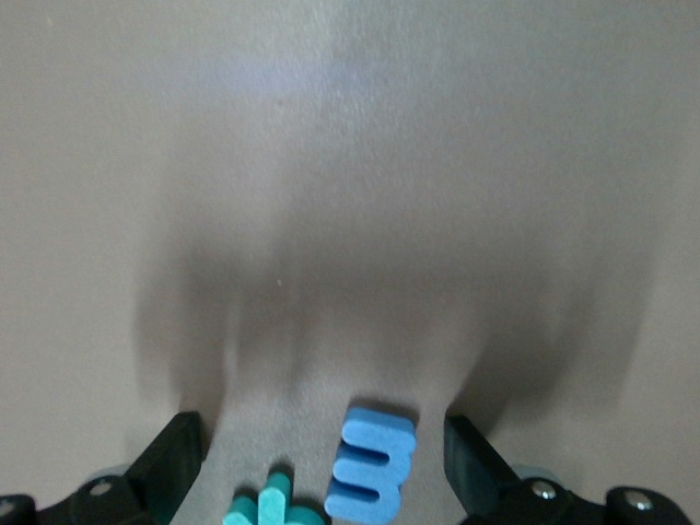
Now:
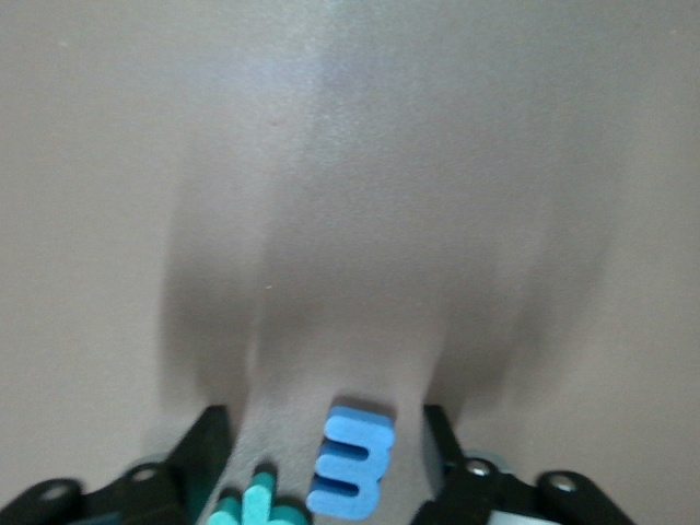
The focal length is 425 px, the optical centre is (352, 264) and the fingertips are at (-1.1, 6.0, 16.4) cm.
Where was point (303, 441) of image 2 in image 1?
[320, 443]
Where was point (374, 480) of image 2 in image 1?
[395, 486]
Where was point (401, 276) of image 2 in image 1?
[424, 268]
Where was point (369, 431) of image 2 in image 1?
[389, 435]
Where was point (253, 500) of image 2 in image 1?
[268, 502]
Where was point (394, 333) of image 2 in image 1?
[416, 330]
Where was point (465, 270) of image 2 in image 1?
[496, 262]
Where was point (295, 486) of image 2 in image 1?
[313, 488]
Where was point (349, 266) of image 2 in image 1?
[365, 258]
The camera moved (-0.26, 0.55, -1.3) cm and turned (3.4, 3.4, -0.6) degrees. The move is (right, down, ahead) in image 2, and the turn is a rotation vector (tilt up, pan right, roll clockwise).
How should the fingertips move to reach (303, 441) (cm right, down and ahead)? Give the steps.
Match in image 1: (320, 443)
Lens distortion: small
With the camera's turn undone = (320, 443) rotated by (-3.4, -3.4, 0.6) degrees = (291, 474)
Parallax in y = 474 - 441 = 33 px
Pixels from centre = 474 - 264 = 210 px
Depth = (focal length * move down - pixels from centre * move ahead) / parallax = (425 * 0.55 - 210 * (-1.3)) / 33 = (233.75 - (-273)) / 33 = 506.75 / 33 = 15.4 cm
Right of the camera = (x - centre x) * depth / focal length = (303 - 352) * 15.4 / 425 = -1.8 cm
Down from the camera = (y - centre y) * depth / focal length = (441 - 264) * 15.4 / 425 = 6.4 cm
Offset = (right, down, depth) - fingertips = (-1.8, 6.4, 15.4) - (-1.1, 6.0, 16.4) = (-0.7, 0.4, -1.0) cm
Between the fingers? yes
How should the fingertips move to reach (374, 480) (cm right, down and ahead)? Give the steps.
Match in image 1: (395, 486)
Lens distortion: small
With the camera's turn undone = (395, 486) rotated by (-3.4, -3.4, 0.6) degrees = (368, 518)
Parallax in y = 518 - 480 = 38 px
Pixels from centre = 518 - 264 = 254 px
Depth = (focal length * move down - pixels from centre * move ahead) / parallax = (425 * 0.55 - 254 * (-1.3)) / 38 = (233.75 - (-330.2)) / 38 = 563.95 / 38 = 14.8 cm
Right of the camera = (x - centre x) * depth / focal length = (374 - 352) * 14.8 / 425 = 0.8 cm
Down from the camera = (y - centre y) * depth / focal length = (480 - 264) * 14.8 / 425 = 7.5 cm
Offset = (right, down, depth) - fingertips = (0.8, 7.5, 14.8) - (-1.1, 6.0, 16.4) = (1.9, 1.5, -1.6) cm
Between the fingers? maybe
